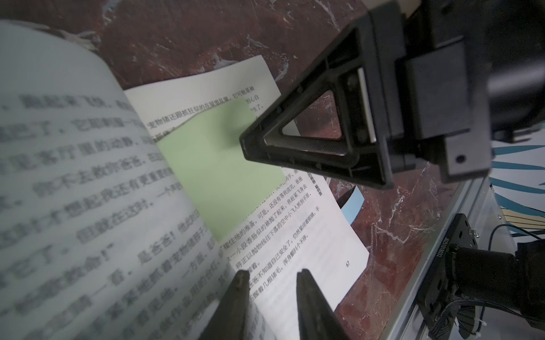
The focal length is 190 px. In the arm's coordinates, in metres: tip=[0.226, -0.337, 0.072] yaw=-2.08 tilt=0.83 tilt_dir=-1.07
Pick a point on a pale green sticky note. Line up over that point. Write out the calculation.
Pale green sticky note: pixel (228, 183)
Going straight down, the gripper lands at: (240, 258)
Error right in the image ≈ -0.011 m
Error up in the image ≈ 0.049 m
Image right, in the arm's axes = (cos(yaw), sin(yaw)) = (cos(-2.08), sin(-2.08)) = (-0.487, -0.873)
Image up, in the arm's axes = (-sin(yaw), cos(yaw)) = (0.873, -0.487)
Move = error right · image right + error up · image up = -0.011 · (-0.487, -0.873) + 0.049 · (0.873, -0.487) = (0.048, -0.014) m
Target = tip + move = (0.226, -0.337) + (0.048, -0.014) = (0.274, -0.351) m
Distance to move = √(0.048² + (-0.014)²) = 0.050 m
Lined up already (within 0.02 m)? 0.050 ≥ 0.02, so no
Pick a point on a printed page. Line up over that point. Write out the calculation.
Printed page: pixel (114, 265)
Going straight down, the gripper lands at: (240, 258)
Error right in the image ≈ -0.063 m
Error up in the image ≈ 0.013 m (measured parallel to the ground, though from here the point appears below the landing spot)
Image right, in the arm's axes = (cos(yaw), sin(yaw)) = (cos(-2.08), sin(-2.08)) = (-0.487, -0.873)
Image up, in the arm's axes = (-sin(yaw), cos(yaw)) = (0.873, -0.487)
Move = error right · image right + error up · image up = -0.063 · (-0.487, -0.873) + 0.013 · (0.873, -0.487) = (0.042, 0.049) m
Target = tip + move = (0.226, -0.337) + (0.042, 0.049) = (0.268, -0.288) m
Distance to move = √(0.042² + 0.049²) = 0.065 m
Lined up already (within 0.02 m)? 0.065 ≥ 0.02, so no
